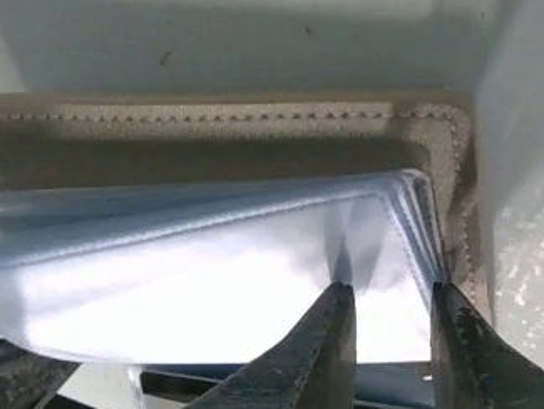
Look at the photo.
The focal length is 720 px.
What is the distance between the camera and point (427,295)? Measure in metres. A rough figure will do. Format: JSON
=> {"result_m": 0.14}
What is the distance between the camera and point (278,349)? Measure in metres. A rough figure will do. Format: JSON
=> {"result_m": 0.11}
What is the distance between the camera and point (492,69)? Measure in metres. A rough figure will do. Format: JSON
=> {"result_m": 0.12}
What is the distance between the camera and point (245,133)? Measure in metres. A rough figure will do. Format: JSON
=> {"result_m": 0.14}
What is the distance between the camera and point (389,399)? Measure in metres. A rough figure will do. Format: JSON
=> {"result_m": 0.18}
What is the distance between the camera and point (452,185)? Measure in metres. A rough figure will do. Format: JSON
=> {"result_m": 0.13}
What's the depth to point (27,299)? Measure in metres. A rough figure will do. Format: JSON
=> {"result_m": 0.16}
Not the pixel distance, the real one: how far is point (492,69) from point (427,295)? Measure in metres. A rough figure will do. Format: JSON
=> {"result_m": 0.05}
